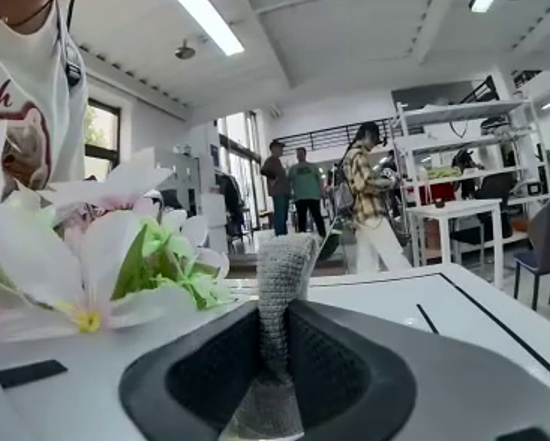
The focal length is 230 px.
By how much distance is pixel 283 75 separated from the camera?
269.6 centimetres

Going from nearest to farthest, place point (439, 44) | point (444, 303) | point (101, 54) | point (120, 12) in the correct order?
point (444, 303) → point (120, 12) → point (101, 54) → point (439, 44)

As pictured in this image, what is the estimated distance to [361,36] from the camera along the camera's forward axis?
7.246ft

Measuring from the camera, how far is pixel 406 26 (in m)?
1.955

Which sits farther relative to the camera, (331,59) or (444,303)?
(331,59)

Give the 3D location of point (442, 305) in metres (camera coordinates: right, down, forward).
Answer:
(0.234, 0.125, 0.272)

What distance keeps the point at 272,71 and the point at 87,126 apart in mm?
2703

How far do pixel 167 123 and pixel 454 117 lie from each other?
14.279ft

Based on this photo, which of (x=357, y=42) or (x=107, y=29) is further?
(x=357, y=42)

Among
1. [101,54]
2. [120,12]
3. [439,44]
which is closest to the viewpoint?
[120,12]

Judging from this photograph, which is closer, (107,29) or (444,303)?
(444,303)

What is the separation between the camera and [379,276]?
16.91 inches

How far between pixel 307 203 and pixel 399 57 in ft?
9.190

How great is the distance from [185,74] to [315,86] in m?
1.966

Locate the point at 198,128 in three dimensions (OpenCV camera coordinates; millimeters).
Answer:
(-1508, -1779, 4056)

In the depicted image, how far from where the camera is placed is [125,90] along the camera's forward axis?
2.396m

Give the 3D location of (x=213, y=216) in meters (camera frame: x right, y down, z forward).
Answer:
(-0.980, -0.049, 3.552)

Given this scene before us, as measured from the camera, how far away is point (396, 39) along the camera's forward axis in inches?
88.01

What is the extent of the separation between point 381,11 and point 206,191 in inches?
136.11

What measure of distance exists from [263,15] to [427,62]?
2647 millimetres

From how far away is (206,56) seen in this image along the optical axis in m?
2.339

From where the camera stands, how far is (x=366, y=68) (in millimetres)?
2851

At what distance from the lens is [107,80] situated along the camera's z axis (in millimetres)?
2096
